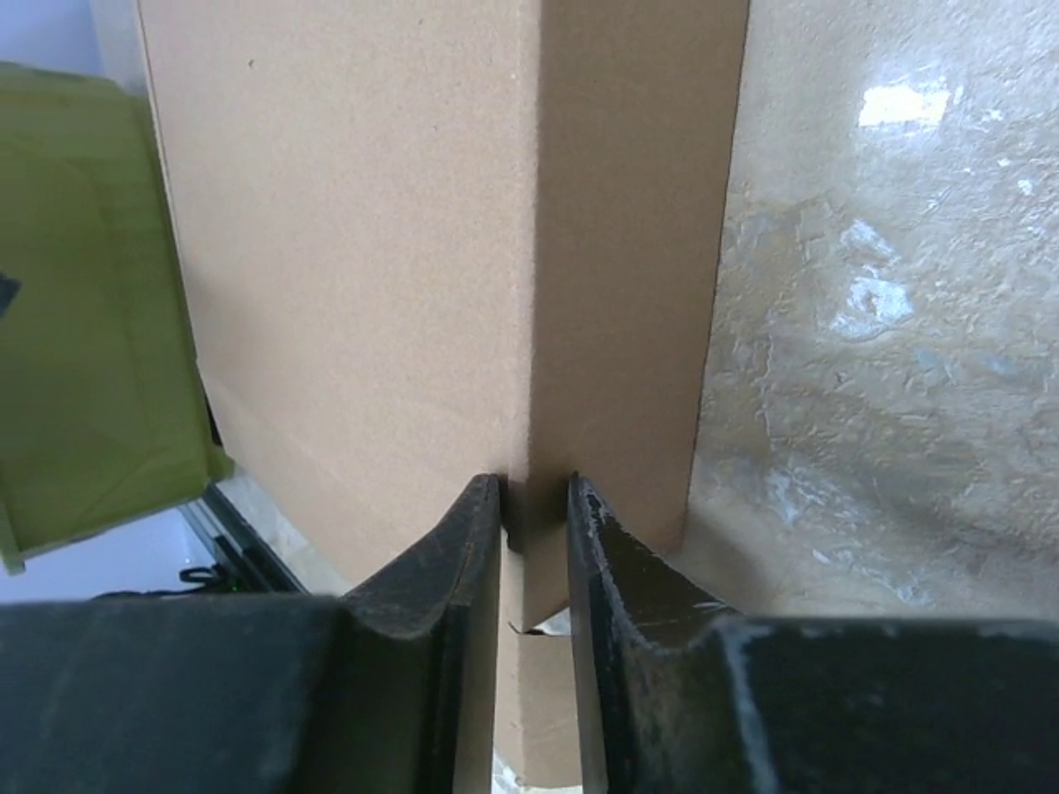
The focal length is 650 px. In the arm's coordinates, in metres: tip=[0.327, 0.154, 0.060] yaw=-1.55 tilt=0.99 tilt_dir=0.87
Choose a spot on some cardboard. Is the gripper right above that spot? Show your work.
Cardboard: pixel (450, 207)
Going straight down, the gripper lands at: (674, 437)
Error right in the picture: about -0.014 m
Error up in the picture: about 0.061 m
Picture right, in the arm's axes = (cos(yaw), sin(yaw)) = (cos(-1.55), sin(-1.55)) = (0.021, -1.000)
Picture up, in the arm's axes = (-sin(yaw), cos(yaw)) = (1.000, 0.021)
Move = error right * picture right + error up * picture up = -0.014 * (0.021, -1.000) + 0.061 * (1.000, 0.021) = (0.061, 0.015) m
Goal = tip + move = (0.327, 0.154) + (0.061, 0.015) = (0.388, 0.169) m
Distance to move = sqrt(0.061^2 + 0.015^2) = 0.063 m
Lined up (within 0.02 m)? 0.063 >= 0.02, so no
